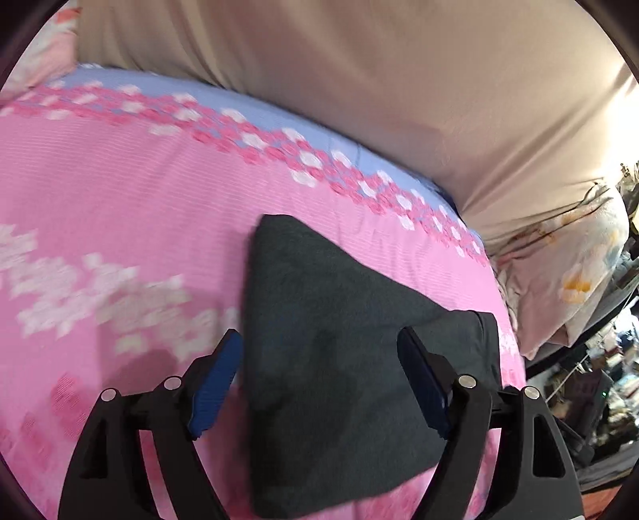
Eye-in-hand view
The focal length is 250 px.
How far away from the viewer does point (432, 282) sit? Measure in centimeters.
approx. 33 centimeters
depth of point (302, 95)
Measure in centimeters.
approx. 34 centimeters
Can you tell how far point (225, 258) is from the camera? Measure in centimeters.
approx. 18 centimeters
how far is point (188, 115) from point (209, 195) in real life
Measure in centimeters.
approx. 16 centimeters
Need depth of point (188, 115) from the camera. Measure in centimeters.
approx. 25 centimeters
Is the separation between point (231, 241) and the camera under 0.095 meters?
no
